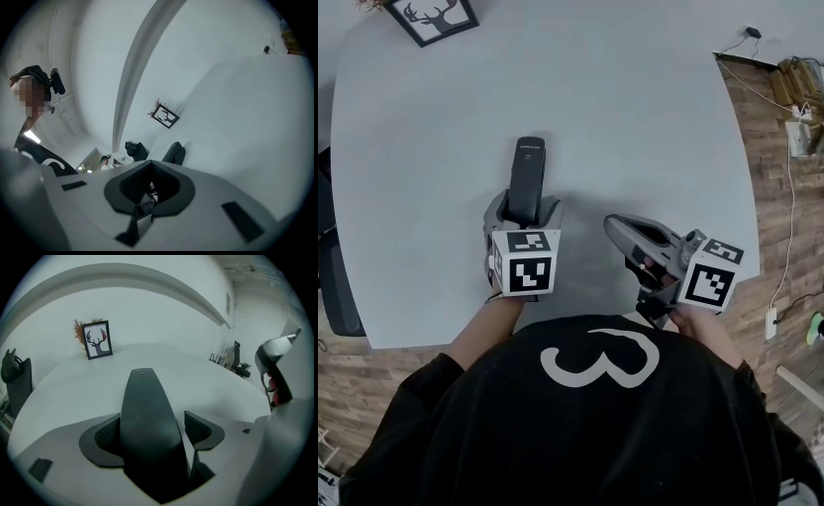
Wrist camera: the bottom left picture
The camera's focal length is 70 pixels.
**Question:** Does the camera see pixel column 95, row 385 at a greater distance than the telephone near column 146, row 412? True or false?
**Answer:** True.

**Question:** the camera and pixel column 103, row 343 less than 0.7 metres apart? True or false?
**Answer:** True.

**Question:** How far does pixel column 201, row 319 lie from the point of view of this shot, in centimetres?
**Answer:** ~87.2 centimetres.

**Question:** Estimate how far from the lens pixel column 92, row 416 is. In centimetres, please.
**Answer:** ~10.8 centimetres.

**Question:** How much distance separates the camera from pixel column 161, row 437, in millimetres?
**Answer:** ~65 millimetres.

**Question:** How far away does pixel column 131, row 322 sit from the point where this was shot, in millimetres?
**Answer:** ~542 millimetres.

